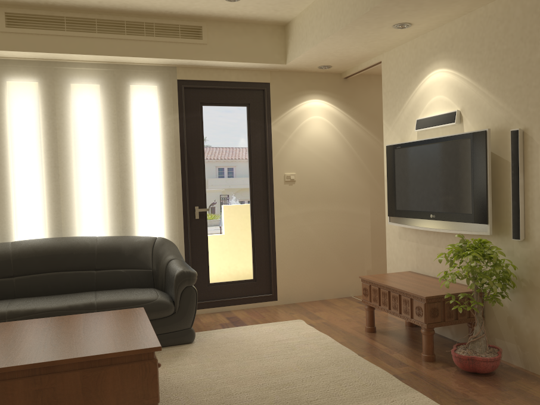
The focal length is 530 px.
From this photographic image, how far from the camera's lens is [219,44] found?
5.33m

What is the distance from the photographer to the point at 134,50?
507 centimetres

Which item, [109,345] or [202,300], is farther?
[202,300]

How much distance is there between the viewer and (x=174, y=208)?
216 inches

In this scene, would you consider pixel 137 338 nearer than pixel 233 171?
Yes

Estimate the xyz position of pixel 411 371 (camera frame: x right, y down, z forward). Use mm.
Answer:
(991, 1187, 3660)

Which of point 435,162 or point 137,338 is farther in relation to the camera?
point 435,162

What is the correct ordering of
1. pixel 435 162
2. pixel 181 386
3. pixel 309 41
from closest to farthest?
pixel 181 386
pixel 435 162
pixel 309 41

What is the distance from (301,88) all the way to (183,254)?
7.40 ft

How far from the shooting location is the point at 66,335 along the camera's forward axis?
320 cm

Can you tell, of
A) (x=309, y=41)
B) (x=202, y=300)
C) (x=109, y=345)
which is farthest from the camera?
(x=202, y=300)

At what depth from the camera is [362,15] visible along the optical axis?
13.1ft

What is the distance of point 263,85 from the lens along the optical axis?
580cm

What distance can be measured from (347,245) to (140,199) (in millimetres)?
2400

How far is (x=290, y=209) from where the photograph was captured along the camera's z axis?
5.92 metres

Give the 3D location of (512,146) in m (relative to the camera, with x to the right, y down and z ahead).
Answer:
(1.67, -0.38, 3.59)

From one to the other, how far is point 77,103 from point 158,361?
2.64 meters

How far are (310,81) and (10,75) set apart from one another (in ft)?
9.96

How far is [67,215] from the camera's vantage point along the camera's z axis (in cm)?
517

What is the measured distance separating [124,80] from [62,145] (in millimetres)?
883

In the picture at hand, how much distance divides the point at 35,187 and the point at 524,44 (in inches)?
170

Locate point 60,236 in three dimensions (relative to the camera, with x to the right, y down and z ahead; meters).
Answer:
(-2.02, 0.33, 5.15)

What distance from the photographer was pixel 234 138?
576 cm
